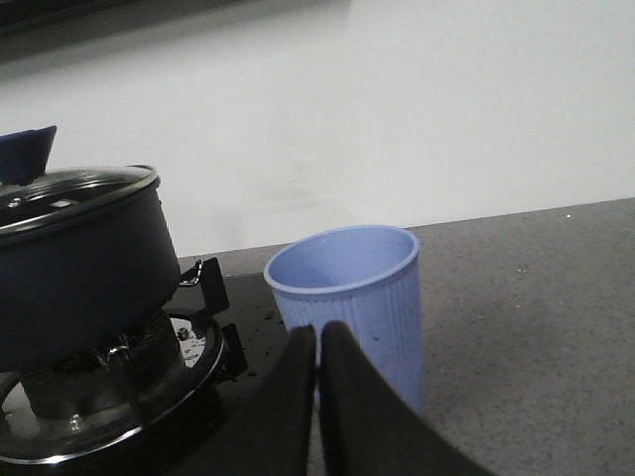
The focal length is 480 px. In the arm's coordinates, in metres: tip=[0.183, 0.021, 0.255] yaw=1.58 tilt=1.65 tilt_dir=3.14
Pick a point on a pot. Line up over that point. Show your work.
Pot: pixel (79, 267)
Where the gripper would land: below the image
Gap right in the image ≈ -0.141 m
Gap up in the image ≈ 0.157 m
Image right, in the arm's axes = (cos(yaw), sin(yaw)) = (cos(1.58), sin(1.58)) = (-0.009, 1.000)
Image up, in the arm's axes = (-sin(yaw), cos(yaw)) = (-1.000, -0.009)
Move = gap right * image right + gap up * image up = -0.141 * (-0.009, 1.000) + 0.157 * (-1.000, -0.009) = (-0.156, -0.142) m
Target = tip + move = (0.183, 0.021) + (-0.156, -0.142) = (0.027, -0.121) m
Distance to move = sqrt((-0.156)^2 + (-0.142)^2) = 0.211 m
Lined up before the move (within 0.02 m)? 0.211 >= 0.02, so no
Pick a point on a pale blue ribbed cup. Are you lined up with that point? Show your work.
Pale blue ribbed cup: pixel (347, 297)
Where the gripper would land: below the image
Gap right in the image ≈ 0.005 m
Gap up in the image ≈ 0.097 m
Image right, in the arm's axes = (cos(yaw), sin(yaw)) = (cos(1.58), sin(1.58)) = (-0.009, 1.000)
Image up, in the arm's axes = (-sin(yaw), cos(yaw)) = (-1.000, -0.009)
Move = gap right * image right + gap up * image up = 0.005 * (-0.009, 1.000) + 0.097 * (-1.000, -0.009) = (-0.097, 0.004) m
Target = tip + move = (0.183, 0.021) + (-0.097, 0.004) = (0.086, 0.025) m
Distance to move = sqrt((-0.097)^2 + 0.004^2) = 0.097 m
Lined up (within 0.02 m)? 0.097 >= 0.02, so no
